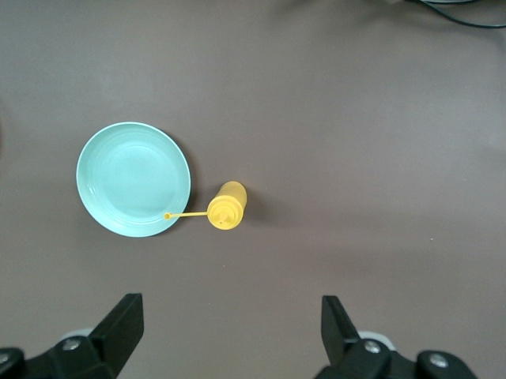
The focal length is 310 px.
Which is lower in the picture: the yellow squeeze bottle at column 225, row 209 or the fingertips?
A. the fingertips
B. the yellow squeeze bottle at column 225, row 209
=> A
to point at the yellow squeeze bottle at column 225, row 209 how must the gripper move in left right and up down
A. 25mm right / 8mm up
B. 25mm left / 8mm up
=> B
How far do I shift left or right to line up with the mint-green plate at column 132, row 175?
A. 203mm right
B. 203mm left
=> B
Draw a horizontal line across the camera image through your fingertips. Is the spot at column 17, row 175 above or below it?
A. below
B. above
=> B
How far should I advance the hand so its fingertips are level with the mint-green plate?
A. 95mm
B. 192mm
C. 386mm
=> C
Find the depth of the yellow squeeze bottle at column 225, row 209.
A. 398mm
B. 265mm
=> A
